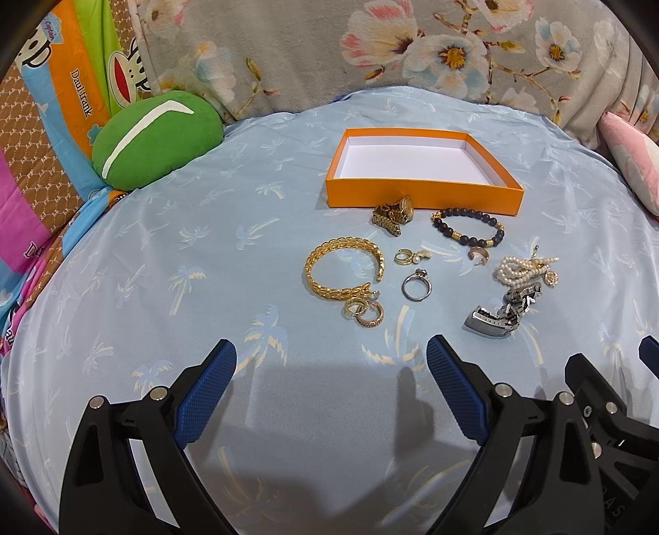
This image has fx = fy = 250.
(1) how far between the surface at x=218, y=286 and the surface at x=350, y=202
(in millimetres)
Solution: That's roughly 147 mm.
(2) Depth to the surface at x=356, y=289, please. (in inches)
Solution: About 6.5 in.
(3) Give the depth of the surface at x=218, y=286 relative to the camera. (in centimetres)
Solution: Around 19.1 cm.
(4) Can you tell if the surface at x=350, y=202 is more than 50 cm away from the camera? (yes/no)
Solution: No.
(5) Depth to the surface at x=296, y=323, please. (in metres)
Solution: Close to 0.160 m.
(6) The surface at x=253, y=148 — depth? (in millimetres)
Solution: Looks like 430 mm.
